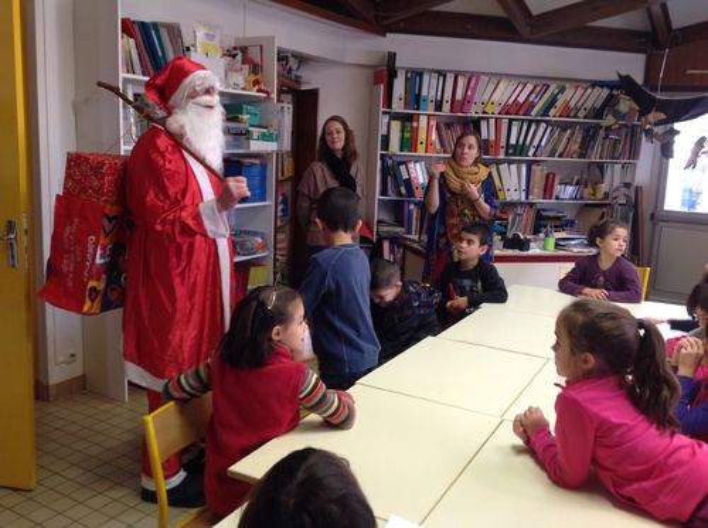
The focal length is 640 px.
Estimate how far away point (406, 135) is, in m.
5.250
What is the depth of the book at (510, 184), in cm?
537.9
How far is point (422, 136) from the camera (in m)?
5.242
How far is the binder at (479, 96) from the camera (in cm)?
528.9
